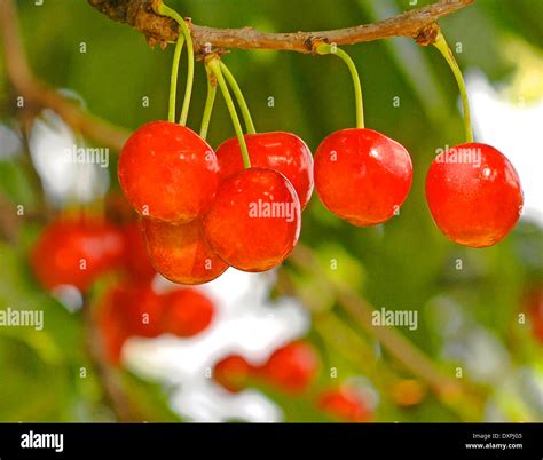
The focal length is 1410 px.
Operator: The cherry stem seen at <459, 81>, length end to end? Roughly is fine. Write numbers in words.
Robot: One inch
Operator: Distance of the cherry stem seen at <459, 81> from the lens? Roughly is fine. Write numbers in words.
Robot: Twelve inches
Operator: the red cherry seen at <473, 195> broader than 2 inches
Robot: No
